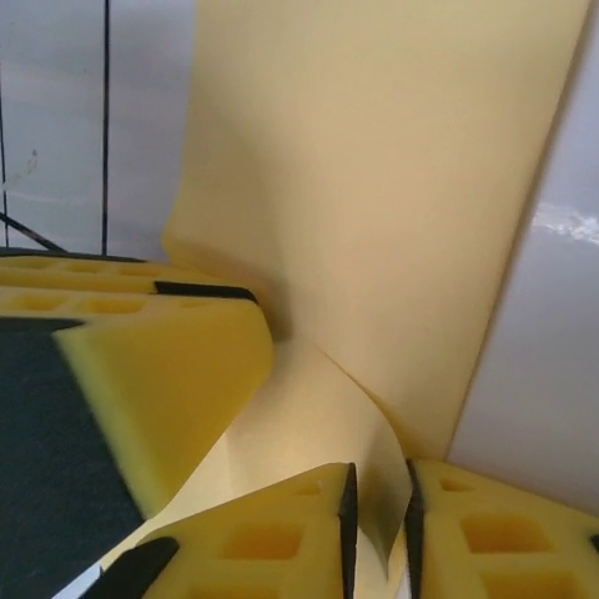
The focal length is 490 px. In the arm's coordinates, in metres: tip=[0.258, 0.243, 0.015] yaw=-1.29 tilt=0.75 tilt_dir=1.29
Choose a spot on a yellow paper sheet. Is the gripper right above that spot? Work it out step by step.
Yellow paper sheet: pixel (367, 136)
Going straight down, the gripper lands at: (391, 481)
Gap right in the picture ≈ -0.004 m
Gap up in the picture ≈ 0.066 m
Picture right, in the arm's axes = (cos(yaw), sin(yaw)) = (cos(-1.29), sin(-1.29)) = (0.277, -0.961)
Picture up, in the arm's axes = (-sin(yaw), cos(yaw)) = (0.961, 0.277)
Move = gap right × picture right + gap up × picture up = -0.004 × (0.277, -0.961) + 0.066 × (0.961, 0.277) = (0.062, 0.022) m
Goal = tip + move = (0.258, 0.243) + (0.062, 0.022) = (0.320, 0.265) m
Length of the move = √(0.062² + 0.022²) = 0.066 m
Lined up (within 0.02 m)? 0.066 ≥ 0.02, so no
